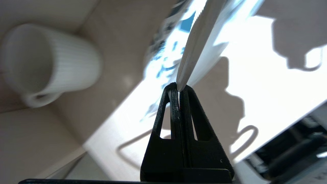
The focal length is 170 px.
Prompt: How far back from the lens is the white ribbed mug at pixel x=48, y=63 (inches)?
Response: Roughly 9.6 in.

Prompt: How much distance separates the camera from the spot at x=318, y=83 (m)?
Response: I'd say 0.215 m.

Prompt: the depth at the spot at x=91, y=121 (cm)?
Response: Around 32.3 cm.

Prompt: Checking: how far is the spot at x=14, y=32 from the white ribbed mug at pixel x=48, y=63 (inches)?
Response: My estimate is 2.1 in.

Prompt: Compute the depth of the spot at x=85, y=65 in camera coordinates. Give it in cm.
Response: I'd estimate 24.1 cm.

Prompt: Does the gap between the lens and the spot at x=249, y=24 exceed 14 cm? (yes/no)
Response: Yes

